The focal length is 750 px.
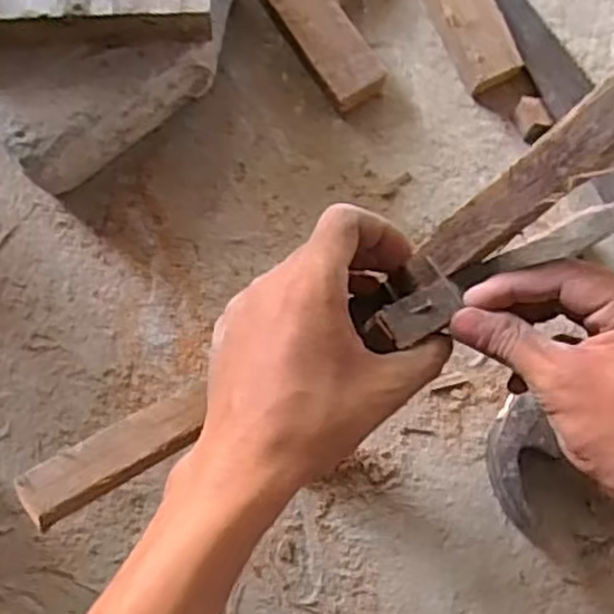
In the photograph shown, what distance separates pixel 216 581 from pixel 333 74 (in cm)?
38.4

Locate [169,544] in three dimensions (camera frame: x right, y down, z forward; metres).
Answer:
(-0.054, 0.093, 0.282)

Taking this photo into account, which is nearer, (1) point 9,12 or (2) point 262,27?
(1) point 9,12

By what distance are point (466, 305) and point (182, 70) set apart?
0.27 metres

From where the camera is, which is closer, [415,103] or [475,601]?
[475,601]

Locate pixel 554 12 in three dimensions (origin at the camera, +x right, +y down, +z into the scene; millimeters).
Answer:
(176, -206, 587)

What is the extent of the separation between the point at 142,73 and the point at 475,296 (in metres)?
0.27

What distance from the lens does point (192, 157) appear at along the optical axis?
0.56m

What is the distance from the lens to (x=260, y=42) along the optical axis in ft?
1.90

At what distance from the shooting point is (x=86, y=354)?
0.53 meters

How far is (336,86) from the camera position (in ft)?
1.82

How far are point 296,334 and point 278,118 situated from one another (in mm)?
296

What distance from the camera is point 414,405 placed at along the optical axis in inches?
20.71

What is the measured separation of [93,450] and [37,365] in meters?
0.21

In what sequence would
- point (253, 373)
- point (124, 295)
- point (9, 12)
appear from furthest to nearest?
point (124, 295)
point (9, 12)
point (253, 373)

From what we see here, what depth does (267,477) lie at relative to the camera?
11.59 inches

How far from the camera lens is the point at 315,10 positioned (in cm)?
56.3

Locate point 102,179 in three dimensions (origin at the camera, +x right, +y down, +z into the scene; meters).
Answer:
(-0.148, -0.090, 0.554)

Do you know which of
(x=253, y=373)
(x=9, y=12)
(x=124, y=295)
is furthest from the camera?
(x=124, y=295)

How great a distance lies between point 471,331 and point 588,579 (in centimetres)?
26.3

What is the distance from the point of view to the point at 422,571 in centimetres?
50.3

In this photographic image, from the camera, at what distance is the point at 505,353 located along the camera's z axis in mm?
352
